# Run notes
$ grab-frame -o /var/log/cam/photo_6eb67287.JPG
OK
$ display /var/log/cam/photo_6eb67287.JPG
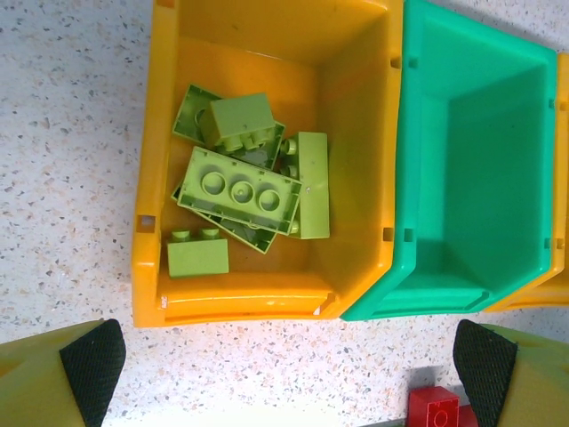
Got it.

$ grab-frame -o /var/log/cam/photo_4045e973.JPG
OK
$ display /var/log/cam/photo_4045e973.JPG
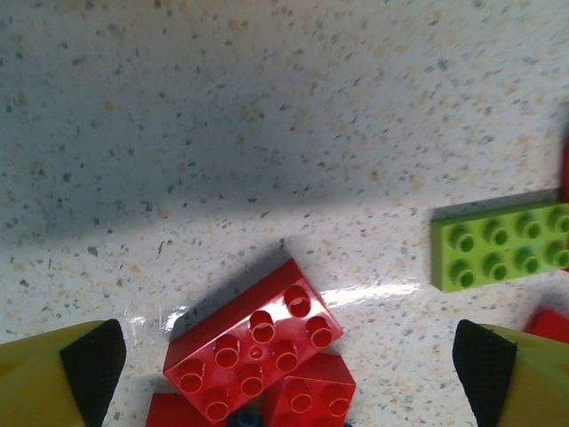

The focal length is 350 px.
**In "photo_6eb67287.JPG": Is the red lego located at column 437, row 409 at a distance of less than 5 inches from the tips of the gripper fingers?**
No

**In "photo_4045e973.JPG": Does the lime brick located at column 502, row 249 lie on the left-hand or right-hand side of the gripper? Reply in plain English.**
For the lime brick located at column 502, row 249, it's right.

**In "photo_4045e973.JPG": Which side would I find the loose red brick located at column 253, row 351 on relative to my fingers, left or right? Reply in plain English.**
Left, that's it.

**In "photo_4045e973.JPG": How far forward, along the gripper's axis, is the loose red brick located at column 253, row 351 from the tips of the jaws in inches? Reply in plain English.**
I'd say 1.0 inches.

